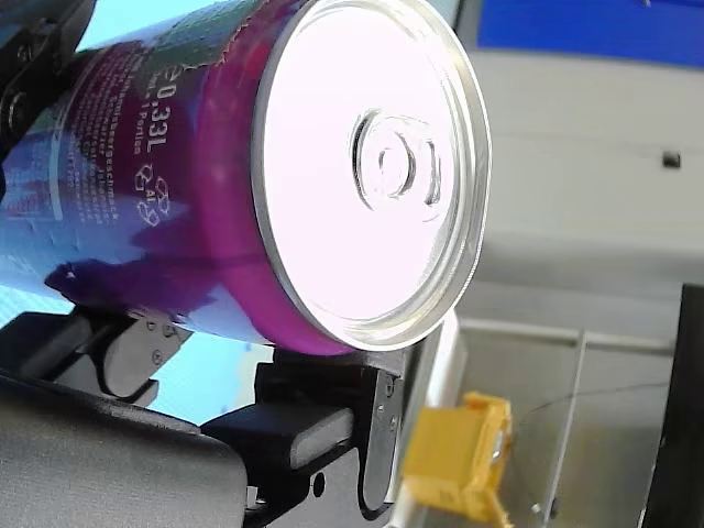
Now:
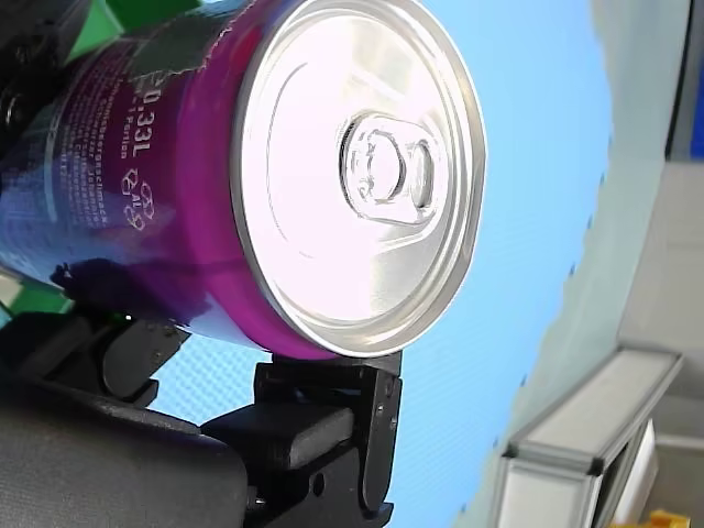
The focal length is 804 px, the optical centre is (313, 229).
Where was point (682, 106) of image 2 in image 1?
out of view
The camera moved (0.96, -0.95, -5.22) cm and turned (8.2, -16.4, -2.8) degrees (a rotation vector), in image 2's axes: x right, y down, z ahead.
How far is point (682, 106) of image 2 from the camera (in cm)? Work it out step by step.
In image 1: out of view, so can't triangulate
Depth ≈ 143.4 cm
